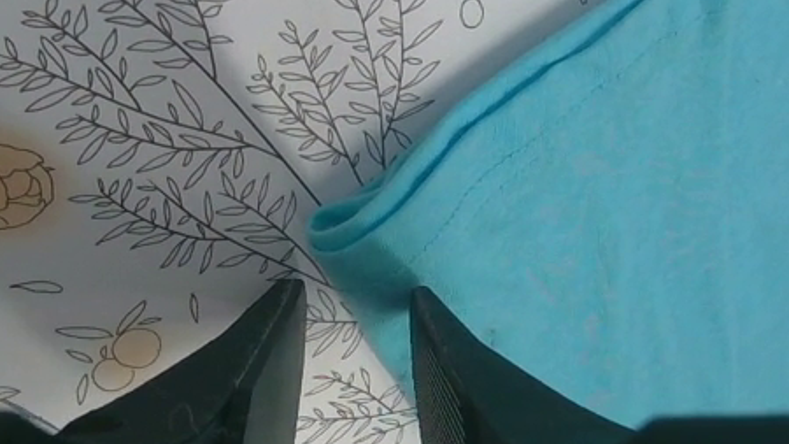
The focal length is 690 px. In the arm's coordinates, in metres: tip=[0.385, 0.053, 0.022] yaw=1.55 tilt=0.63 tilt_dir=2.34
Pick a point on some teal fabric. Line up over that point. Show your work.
Teal fabric: at (677, 211)
Spot straight below the gripper: (349, 297)
Error right in the picture ≈ 0.103 m
Error up in the picture ≈ -0.002 m
Picture right, in the arm's axes = (cos(yaw), sin(yaw)) = (cos(1.55), sin(1.55)) = (0.021, 1.000)
Picture up, in the arm's axes = (-sin(yaw), cos(yaw)) = (-1.000, 0.021)
Move = error right × picture right + error up × picture up = 0.103 × (0.021, 1.000) + (-0.002) × (-1.000, 0.021) = (0.004, 0.103) m
New position = tip + move = (0.385, 0.053) + (0.004, 0.103) = (0.389, 0.156) m
Distance to move = √(0.004² + 0.103²) = 0.103 m
Lined up already (within 0.02 m)? 0.103 ≥ 0.02, so no
